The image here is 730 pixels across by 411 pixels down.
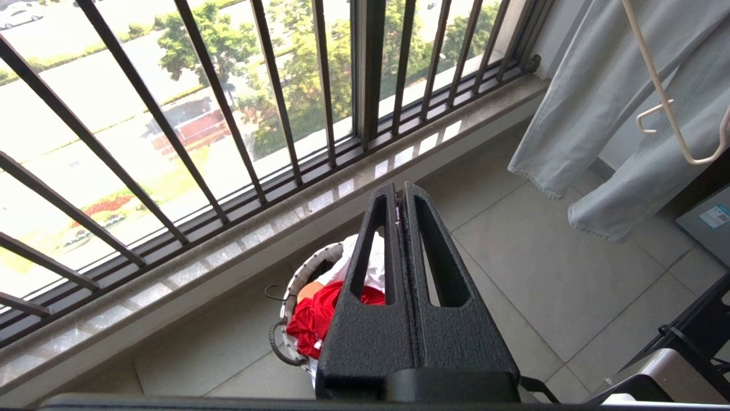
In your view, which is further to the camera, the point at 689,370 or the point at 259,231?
the point at 259,231

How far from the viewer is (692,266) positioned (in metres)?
1.49

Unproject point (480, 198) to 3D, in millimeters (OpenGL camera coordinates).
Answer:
(501, 58, -1598)

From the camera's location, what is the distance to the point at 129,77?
27.81 inches

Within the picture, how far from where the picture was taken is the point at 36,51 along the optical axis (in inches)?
24.02

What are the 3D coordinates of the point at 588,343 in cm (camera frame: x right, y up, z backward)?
(81.5, -47.7, -133.4)

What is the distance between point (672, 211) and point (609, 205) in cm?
96.0

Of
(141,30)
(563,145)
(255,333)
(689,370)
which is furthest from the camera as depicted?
(255,333)

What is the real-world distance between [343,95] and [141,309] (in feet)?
2.90

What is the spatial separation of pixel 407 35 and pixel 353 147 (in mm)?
421

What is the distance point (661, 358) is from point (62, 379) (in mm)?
1510

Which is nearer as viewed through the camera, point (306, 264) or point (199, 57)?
point (199, 57)

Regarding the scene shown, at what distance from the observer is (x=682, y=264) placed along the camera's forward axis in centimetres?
149.4

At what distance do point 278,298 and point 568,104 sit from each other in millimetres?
1136

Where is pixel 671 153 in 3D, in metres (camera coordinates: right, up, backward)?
(0.625, 0.118, -0.746)

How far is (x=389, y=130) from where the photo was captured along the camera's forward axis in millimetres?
1349

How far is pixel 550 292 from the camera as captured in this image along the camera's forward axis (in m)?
1.41

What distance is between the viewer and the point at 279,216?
1.25 metres

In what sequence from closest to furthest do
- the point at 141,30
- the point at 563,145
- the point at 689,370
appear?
the point at 689,370 < the point at 141,30 < the point at 563,145

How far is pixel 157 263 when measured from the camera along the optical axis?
1.12 m

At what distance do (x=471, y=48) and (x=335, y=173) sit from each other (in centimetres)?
64.5

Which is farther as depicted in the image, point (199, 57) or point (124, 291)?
point (124, 291)

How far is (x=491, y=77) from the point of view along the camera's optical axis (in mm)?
1432
